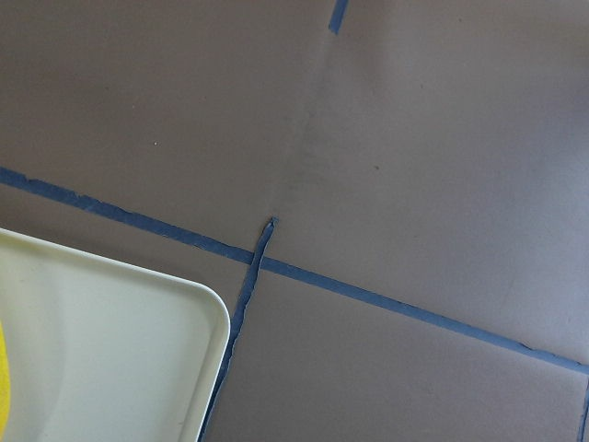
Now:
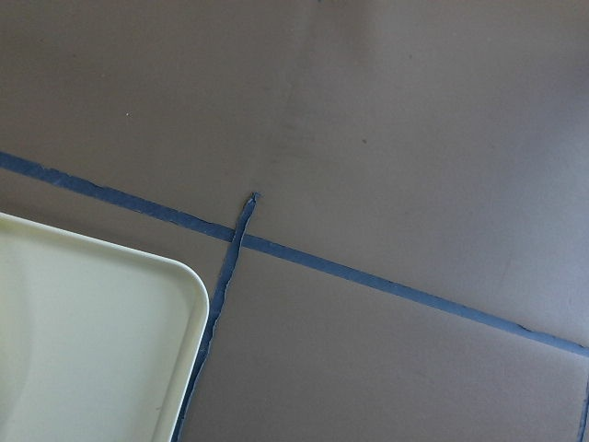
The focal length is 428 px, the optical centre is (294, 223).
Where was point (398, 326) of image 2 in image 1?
[406, 344]
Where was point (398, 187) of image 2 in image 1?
[408, 211]
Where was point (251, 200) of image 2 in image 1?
[270, 224]
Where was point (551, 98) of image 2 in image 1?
[555, 125]
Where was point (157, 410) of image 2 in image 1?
[180, 425]
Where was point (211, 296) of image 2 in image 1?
[231, 317]
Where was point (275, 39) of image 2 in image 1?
[294, 70]
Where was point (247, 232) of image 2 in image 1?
[265, 255]
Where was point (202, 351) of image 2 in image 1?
[223, 369]
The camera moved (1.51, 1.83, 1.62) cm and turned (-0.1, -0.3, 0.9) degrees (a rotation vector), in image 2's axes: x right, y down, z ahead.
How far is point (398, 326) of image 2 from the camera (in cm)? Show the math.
In image 1: (406, 344)
Lens distortion: small
Corrected for the turn = (406, 344) rotated by (0.1, 0.3, -0.9) degrees = (410, 342)
Shift in y = 342 - 326 = 16 px
Pixels from centre = 342 - 223 = 119 px
Depth = (focal length * move down - pixels from centre * move ahead) / shift = (428 * 1.83 - 119 * 1.62) / 16 = (783.24 - 192.78) / 16 = 590.46 / 16 = 36.9 cm
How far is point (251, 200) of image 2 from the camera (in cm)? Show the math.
In image 1: (270, 224)
Lens distortion: small
Corrected for the turn = (270, 224) rotated by (0.1, 0.3, -0.9) degrees = (272, 224)
Shift in y = 224 - 200 = 24 px
Pixels from centre = 224 - 223 = 1 px
Depth = (focal length * move down - pixels from centre * move ahead) / shift = (428 * 1.83 - 1 * 1.62) / 24 = (783.24 - 1.62) / 24 = 781.62 / 24 = 32.6 cm
